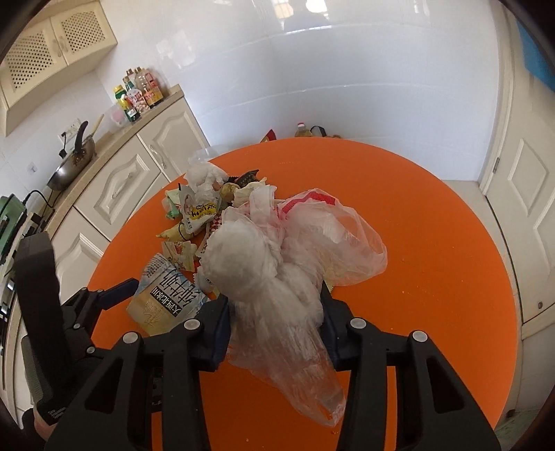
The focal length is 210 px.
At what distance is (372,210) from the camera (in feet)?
0.662

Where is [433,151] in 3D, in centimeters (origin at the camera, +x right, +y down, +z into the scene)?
(92.2, -44.3, 90.4)

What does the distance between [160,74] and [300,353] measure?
135.4 centimetres

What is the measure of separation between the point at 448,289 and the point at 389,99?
102.7 centimetres

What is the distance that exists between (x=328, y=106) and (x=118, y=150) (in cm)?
96.8

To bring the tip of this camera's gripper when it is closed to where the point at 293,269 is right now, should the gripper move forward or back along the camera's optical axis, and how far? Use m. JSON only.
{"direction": "back", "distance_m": 0.032}

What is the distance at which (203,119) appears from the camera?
1084mm

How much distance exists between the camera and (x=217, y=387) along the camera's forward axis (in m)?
0.134

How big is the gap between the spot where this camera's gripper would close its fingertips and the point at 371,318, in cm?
8.1

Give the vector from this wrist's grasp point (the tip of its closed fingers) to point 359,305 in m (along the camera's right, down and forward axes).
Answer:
(0.067, 0.023, 0.020)

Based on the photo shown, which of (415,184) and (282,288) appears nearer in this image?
(282,288)

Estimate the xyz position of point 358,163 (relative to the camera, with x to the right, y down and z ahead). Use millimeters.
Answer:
(111, -85, 253)

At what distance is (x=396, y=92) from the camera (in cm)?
73.5

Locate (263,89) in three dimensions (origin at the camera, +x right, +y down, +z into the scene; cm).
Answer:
(-4.3, -68.6, 89.8)

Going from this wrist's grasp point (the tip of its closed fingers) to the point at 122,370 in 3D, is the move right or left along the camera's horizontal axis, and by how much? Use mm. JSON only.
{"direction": "left", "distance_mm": 51}

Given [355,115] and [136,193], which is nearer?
[136,193]

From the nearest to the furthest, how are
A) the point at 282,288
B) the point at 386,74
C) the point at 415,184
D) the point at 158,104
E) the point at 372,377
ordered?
the point at 372,377
the point at 282,288
the point at 415,184
the point at 386,74
the point at 158,104

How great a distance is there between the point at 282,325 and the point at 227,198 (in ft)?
0.617

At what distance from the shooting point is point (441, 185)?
191 millimetres

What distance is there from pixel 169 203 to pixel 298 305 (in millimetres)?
251

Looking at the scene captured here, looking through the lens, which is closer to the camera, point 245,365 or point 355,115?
point 245,365

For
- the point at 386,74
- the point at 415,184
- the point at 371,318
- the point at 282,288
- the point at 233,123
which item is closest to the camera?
the point at 282,288

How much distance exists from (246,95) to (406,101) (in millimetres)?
810

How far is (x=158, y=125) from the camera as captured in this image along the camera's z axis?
32.89 inches

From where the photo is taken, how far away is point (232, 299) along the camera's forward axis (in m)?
0.095

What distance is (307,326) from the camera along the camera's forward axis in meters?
0.085

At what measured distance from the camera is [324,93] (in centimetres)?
85.5
